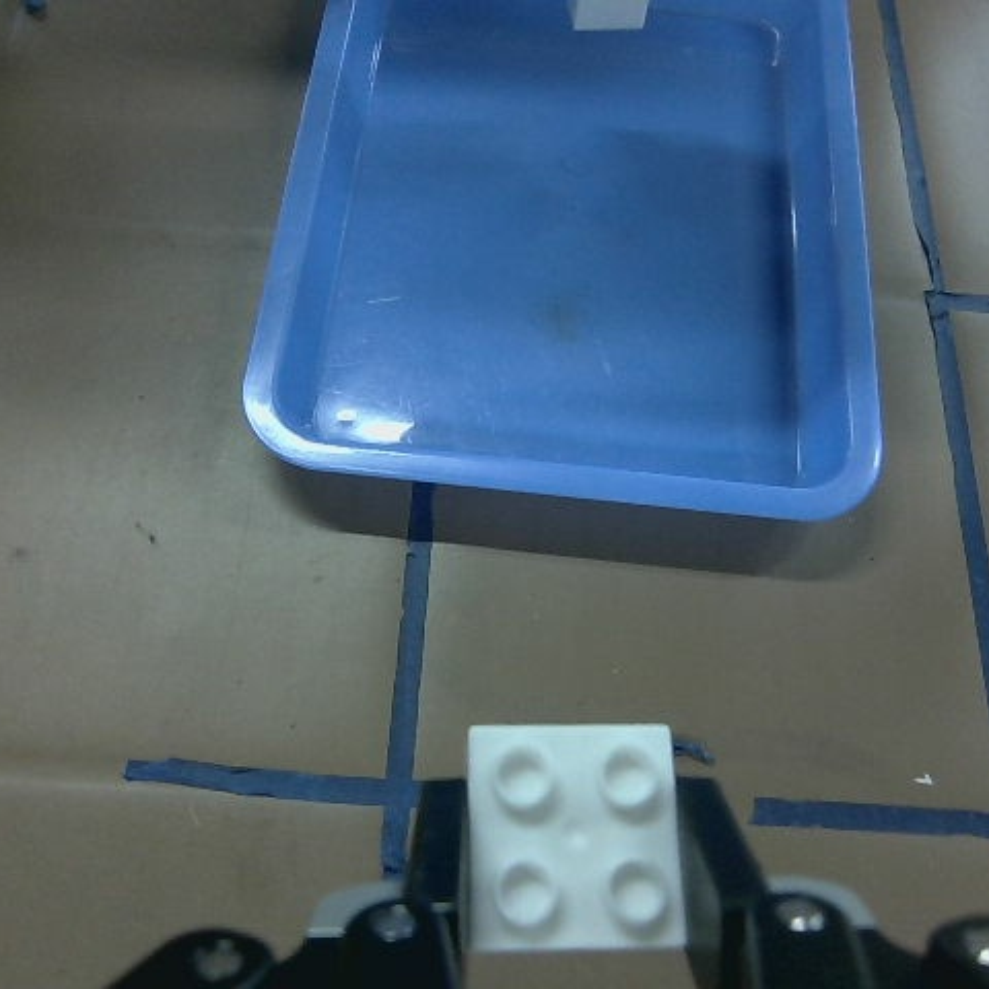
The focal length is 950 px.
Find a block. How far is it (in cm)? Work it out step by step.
Location: (573, 870)
Edges: (575, 726), (575, 948)
Span in pixels = 948 - 726 = 222 px
Physical span ≈ 3.1 cm
Distance from the camera = focal length · physical span / span in pixels = 950 · 3.1 / 222 = 13.3 cm
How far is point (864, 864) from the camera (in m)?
0.356
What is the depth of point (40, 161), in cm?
46.5
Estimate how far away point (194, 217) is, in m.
0.457
